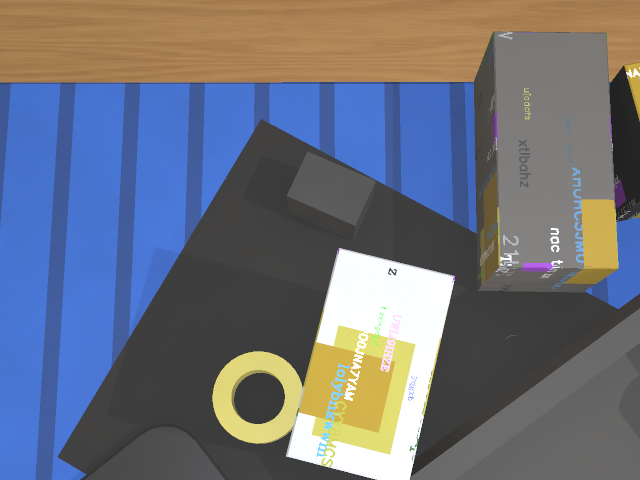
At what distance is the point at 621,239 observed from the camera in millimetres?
624

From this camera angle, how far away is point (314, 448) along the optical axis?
44.8 centimetres

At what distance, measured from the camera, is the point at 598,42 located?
0.57 meters

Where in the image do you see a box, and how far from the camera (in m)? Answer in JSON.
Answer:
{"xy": [544, 163], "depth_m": 0.553}

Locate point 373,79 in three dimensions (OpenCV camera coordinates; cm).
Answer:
(8.5, -25.5, 155.9)

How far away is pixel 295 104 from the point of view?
0.65 metres

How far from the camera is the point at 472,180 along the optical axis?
633 mm

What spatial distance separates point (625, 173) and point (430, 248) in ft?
0.41

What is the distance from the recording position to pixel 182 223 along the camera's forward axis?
62.8 cm

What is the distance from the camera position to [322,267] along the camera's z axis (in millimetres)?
621

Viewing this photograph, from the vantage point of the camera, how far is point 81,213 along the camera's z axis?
63.0 centimetres

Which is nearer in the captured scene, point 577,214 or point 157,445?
point 577,214

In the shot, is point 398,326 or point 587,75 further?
point 587,75

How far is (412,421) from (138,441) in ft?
0.68

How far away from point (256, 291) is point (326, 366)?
6.67 inches

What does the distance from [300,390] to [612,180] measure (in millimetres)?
217

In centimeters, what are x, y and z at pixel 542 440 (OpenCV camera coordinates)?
(13.5, 12.1, 59.4)

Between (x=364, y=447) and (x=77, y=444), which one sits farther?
(x=77, y=444)
